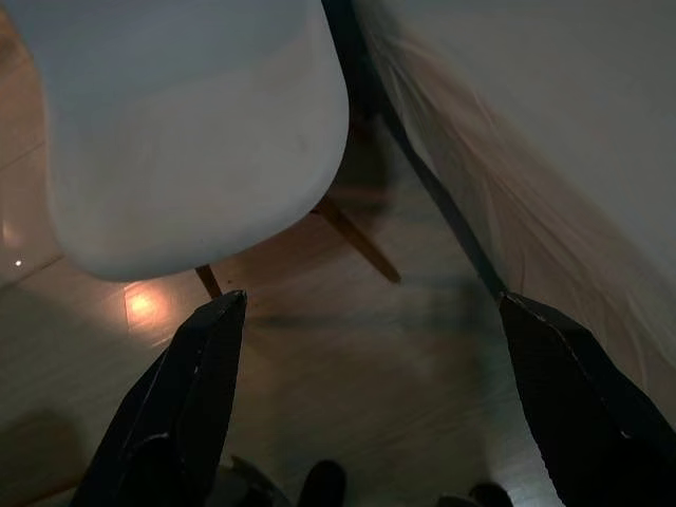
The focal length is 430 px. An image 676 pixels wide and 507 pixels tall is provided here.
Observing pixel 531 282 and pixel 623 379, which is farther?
pixel 531 282

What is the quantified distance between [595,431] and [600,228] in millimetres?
287

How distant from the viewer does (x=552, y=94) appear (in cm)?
37.4

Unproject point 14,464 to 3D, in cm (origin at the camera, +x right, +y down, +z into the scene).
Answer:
(-70.8, 48.2, 92.4)

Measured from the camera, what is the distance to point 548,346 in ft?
0.28

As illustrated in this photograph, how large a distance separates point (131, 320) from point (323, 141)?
751 millimetres

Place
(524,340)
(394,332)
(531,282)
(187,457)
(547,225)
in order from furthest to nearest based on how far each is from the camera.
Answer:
(394,332), (531,282), (547,225), (524,340), (187,457)

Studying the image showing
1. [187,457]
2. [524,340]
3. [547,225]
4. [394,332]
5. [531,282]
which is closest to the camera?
[187,457]

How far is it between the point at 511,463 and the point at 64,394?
94.4 centimetres

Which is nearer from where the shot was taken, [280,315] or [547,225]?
[547,225]

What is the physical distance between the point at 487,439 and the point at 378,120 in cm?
70.3

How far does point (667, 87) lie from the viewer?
1.096 feet

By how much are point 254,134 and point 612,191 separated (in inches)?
15.12

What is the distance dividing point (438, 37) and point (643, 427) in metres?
0.49

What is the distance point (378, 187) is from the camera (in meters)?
0.92

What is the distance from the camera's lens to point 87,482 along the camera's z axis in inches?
2.37

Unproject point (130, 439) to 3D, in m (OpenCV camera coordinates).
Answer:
(-0.031, 0.030, 0.064)

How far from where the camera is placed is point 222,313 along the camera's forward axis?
0.298 feet

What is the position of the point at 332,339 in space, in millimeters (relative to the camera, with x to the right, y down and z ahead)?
(-10, 185, 833)

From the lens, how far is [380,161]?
3.116ft

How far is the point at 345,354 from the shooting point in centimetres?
81.4

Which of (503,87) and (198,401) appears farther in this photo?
(503,87)

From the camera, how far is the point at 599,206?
313 millimetres
